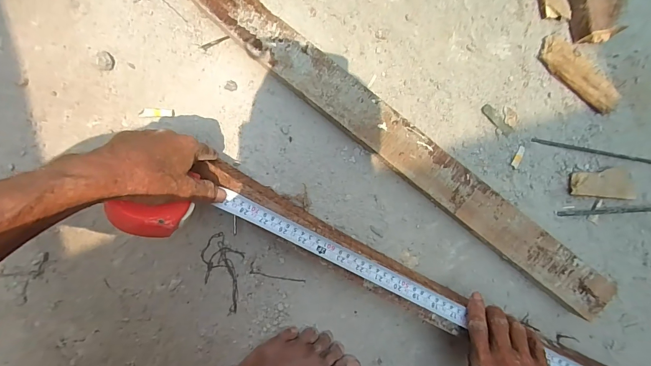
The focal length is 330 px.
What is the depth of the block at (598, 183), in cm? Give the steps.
Edge pixels: (568, 181), (634, 184)
Actual size ≈ 9.5 cm
Size in the image = √((634 - 568)² + (184 - 181)²) = 66 px
Depth = focal length × actual size / size in the image = 330 × 9.5 / 66 = 47.5 cm
